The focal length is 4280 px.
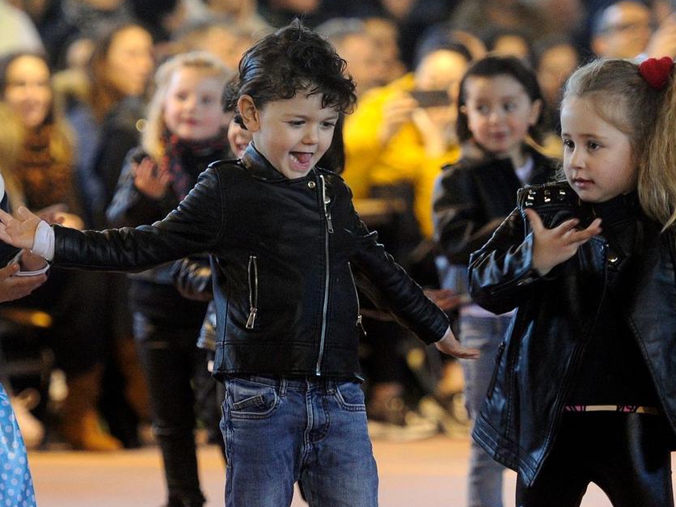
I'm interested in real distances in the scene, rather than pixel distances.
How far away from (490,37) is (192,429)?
8.30 meters

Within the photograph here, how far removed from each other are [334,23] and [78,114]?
1.30 metres

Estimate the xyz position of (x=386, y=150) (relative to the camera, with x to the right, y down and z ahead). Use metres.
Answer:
(0.19, -0.40, 16.67)

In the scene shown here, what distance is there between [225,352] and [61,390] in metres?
9.34

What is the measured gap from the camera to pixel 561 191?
759 centimetres

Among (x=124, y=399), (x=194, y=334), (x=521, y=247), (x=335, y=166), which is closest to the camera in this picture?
(x=521, y=247)

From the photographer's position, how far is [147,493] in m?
13.8

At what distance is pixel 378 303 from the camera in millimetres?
8298

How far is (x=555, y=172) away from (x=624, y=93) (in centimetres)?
151

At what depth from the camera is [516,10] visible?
22.5m

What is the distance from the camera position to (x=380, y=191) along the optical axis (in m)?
16.7

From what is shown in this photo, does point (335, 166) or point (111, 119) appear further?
point (111, 119)

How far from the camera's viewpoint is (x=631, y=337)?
7.36m

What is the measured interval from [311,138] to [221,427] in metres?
0.59

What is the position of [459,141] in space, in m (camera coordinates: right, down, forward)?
(0.31, -0.28, 10.86)

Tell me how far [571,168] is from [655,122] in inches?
6.8

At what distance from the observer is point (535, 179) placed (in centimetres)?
1062

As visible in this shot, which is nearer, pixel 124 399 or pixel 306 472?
pixel 306 472

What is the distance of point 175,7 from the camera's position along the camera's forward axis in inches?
840

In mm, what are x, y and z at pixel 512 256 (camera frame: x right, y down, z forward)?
(302, 6, 7429)

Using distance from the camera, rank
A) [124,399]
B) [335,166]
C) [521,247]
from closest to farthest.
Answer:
1. [521,247]
2. [335,166]
3. [124,399]

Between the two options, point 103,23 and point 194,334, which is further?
point 103,23

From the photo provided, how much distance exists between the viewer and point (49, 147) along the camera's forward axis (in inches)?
647
